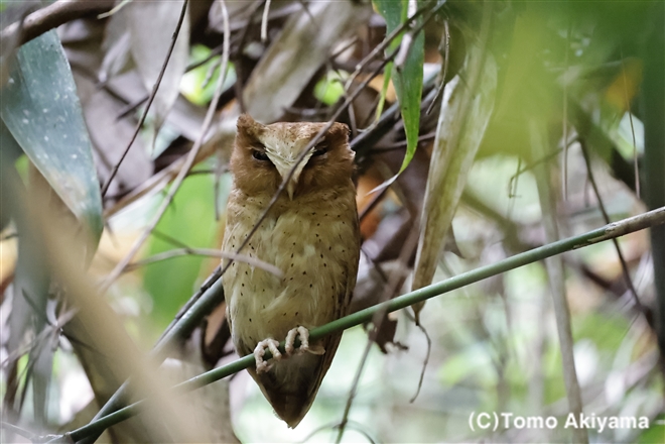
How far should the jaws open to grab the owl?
Approx. 8.1 cm.

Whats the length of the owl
Approx. 17.7 cm.

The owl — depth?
Approx. 58.9 cm.

